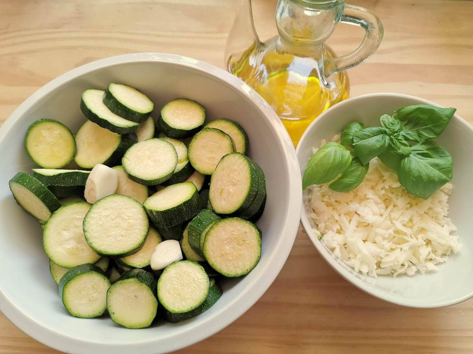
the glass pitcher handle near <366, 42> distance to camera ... 368 mm
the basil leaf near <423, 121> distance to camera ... 357 mm
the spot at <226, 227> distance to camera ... 319 mm
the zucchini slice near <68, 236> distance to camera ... 335 mm
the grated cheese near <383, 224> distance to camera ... 351 mm
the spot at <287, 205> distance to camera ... 318 mm
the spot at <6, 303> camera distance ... 296 mm
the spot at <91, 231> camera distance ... 326 mm
